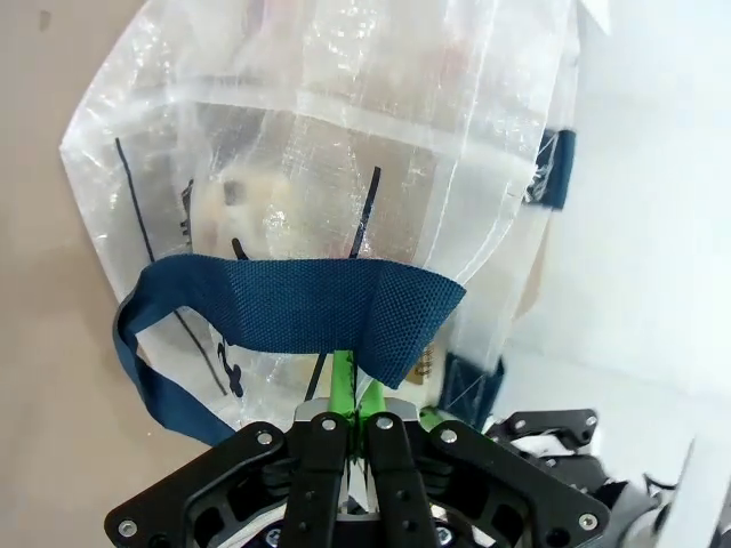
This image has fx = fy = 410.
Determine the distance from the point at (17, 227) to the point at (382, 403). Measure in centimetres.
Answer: 22.5 cm.
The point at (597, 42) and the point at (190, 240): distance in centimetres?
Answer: 104.9 cm.
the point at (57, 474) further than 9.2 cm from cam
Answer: Yes.
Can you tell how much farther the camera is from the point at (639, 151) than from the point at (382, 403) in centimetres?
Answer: 68.5 cm.
